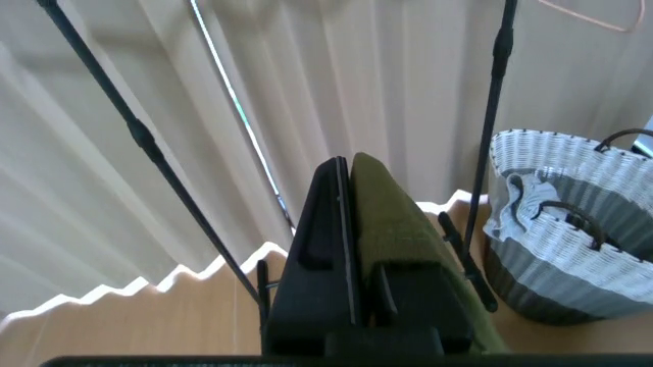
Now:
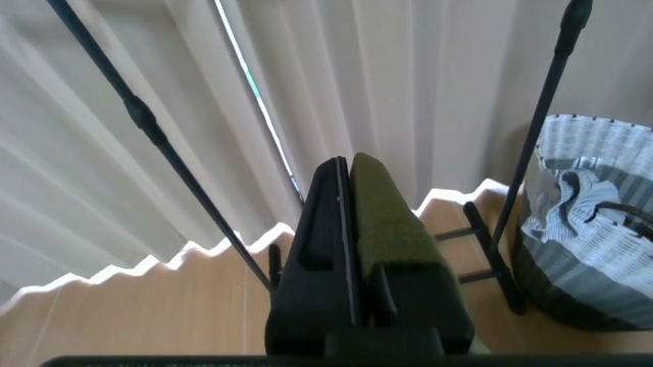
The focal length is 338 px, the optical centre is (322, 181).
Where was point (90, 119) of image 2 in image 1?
[90, 143]
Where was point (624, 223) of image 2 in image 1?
[566, 219]
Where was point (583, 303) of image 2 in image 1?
[544, 297]
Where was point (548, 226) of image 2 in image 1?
[502, 225]
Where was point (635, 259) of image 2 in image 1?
[576, 250]
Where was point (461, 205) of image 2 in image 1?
[436, 215]
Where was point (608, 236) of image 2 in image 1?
[554, 231]
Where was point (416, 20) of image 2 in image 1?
[381, 51]
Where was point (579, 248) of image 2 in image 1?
[533, 244]
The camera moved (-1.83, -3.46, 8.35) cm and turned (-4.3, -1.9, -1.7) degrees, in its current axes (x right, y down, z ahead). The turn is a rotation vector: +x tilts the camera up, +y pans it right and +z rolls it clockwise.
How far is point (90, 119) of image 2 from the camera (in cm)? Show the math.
Match in image 1: (90, 143)
Lens distortion: small
Corrected for the turn = (90, 143) rotated by (4.3, 1.9, 1.7) degrees = (105, 111)
Shift in x = 105 − 90 = 15 px
Pixels from centre = 105 − 322 = -217 px
Depth = (focal length × move right − pixels from centre × move ahead) ÷ shift = (338 × (-1.83) − (-217) × 8.35) ÷ 15 = (-618.54 − (-1811.95)) ÷ 15 = 1193.41 ÷ 15 = 79.6 cm
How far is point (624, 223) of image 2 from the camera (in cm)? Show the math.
Match in image 1: (566, 219)
Lens distortion: small
Corrected for the turn = (566, 219) rotated by (4.3, 1.9, 1.7) degrees = (581, 202)
Shift in x = 581 − 624 = -43 px
Pixels from centre = 581 − 322 = 259 px
Depth = (focal length × move right − pixels from centre × move ahead) ÷ shift = (338 × (-1.83) − 259 × 8.35) ÷ (-43) = (-618.54 − 2162.65) ÷ (-43) = -2781.19 ÷ (-43) = 64.7 cm
